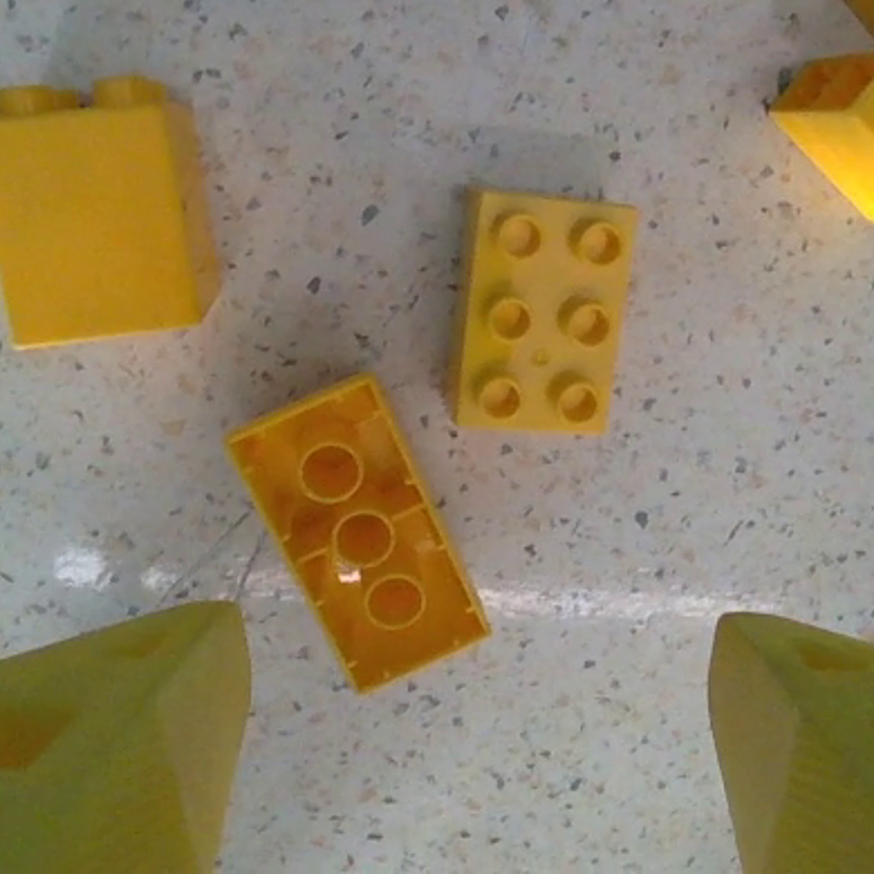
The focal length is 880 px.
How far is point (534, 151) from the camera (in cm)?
18.5
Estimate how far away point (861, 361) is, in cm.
20.9
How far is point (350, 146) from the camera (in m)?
0.179
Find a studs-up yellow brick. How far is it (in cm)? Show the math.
Pixel: (538, 310)
Edges: (530, 430), (554, 198)
Apparent size = √((554 - 530)² + (430 - 198)²) = 233 px
Real size ≈ 4.7 cm
Depth = focal length × real size / apparent size = 880 × 4.7 / 233 = 17.8 cm
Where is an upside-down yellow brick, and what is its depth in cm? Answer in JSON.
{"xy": [359, 525], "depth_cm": 17.9}
